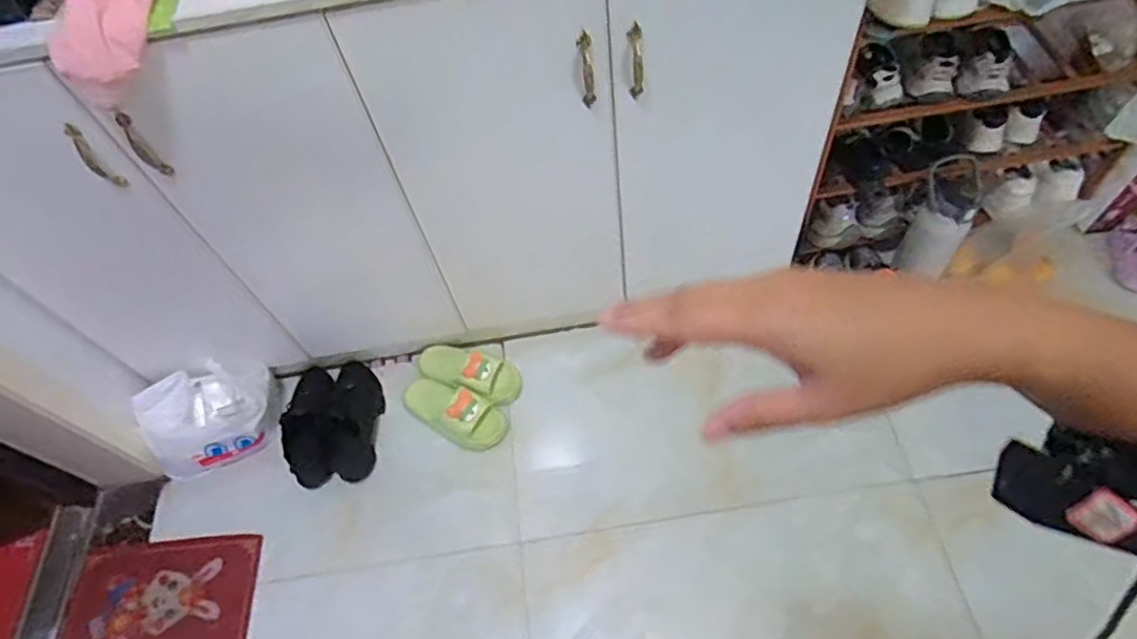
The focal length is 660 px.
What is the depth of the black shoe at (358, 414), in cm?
155.2
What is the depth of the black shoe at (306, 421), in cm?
153.7
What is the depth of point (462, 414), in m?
1.47
